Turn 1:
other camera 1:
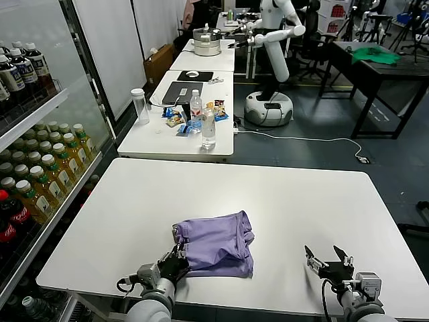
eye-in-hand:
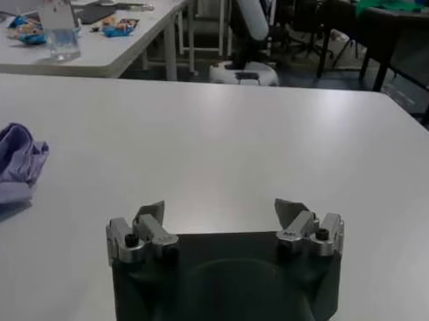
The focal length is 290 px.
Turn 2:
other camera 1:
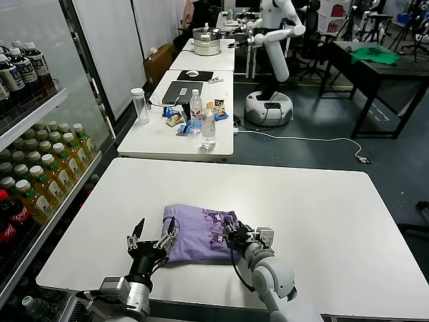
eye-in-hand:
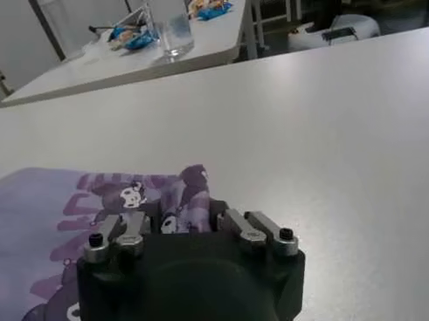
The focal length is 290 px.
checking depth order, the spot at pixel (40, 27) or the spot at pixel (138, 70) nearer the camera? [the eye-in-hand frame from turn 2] the spot at pixel (138, 70)
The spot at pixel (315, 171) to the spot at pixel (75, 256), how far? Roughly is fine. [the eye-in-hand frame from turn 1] 11 in
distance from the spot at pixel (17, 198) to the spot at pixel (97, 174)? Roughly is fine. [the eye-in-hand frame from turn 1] 3 in
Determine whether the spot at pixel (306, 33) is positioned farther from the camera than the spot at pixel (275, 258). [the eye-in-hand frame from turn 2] yes
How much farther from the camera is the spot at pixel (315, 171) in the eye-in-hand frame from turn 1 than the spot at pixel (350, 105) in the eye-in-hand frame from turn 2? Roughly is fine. 2 in
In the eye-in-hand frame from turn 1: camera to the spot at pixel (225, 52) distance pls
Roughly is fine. 147 in
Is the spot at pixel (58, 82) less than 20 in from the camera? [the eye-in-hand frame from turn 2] no
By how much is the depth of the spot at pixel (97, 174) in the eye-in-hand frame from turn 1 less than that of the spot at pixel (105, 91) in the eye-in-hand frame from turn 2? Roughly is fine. 7 in
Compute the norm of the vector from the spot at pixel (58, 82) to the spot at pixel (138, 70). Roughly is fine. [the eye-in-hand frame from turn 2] 10 in
